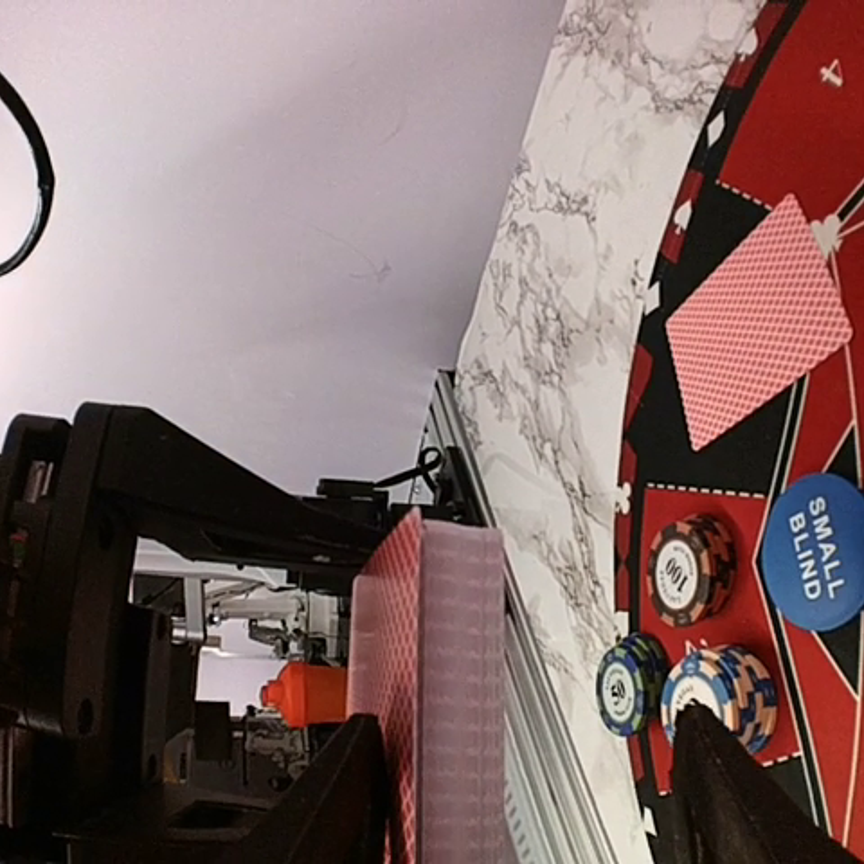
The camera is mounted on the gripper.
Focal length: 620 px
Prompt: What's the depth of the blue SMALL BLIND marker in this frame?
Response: 17.1 centimeters

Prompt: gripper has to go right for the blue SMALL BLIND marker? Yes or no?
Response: yes

